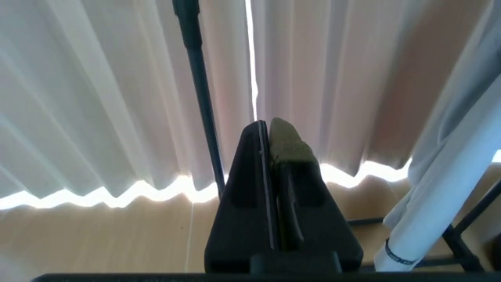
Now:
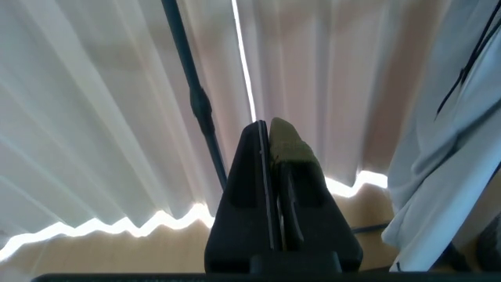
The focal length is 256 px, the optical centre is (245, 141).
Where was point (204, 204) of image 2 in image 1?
[190, 176]
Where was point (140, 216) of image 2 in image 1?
[118, 186]
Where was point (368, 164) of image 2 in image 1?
[374, 154]
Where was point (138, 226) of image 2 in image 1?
[115, 196]
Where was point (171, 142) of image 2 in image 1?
[156, 97]
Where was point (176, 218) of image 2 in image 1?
[158, 188]
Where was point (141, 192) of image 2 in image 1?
[120, 156]
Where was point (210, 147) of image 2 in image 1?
[196, 75]
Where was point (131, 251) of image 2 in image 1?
[102, 223]
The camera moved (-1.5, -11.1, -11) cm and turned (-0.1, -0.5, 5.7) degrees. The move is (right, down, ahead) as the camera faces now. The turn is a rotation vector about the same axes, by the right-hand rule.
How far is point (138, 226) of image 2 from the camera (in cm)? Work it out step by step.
Same point in image 1: (115, 196)
Lens distortion: small
With the camera's turn undone = (115, 196) rotated by (0.1, 0.5, -5.7) degrees = (124, 208)
Shift in y = 208 - 226 = -18 px
Pixels from centre = 208 - 141 = 67 px
Depth = (focal length * move down - pixels from centre * move ahead) / shift = (256 * (-11.1) - 67 * (-11)) / (-18) = (-2841.6 - (-737)) / (-18) = -2104.6 / (-18) = 116.9 cm
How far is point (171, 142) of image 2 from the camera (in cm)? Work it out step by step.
Same point in image 1: (156, 97)
Lens distortion: small
With the camera's turn undone = (156, 97) rotated by (0.1, 0.5, -5.7) degrees = (155, 106)
Shift in y = 106 - 142 = -36 px
Pixels from centre = 106 - 141 = -35 px
Depth = (focal length * move down - pixels from centre * move ahead) / shift = (256 * (-11.1) - (-35) * (-11)) / (-36) = (-2841.6 - 385) / (-36) = -3226.6 / (-36) = 89.6 cm
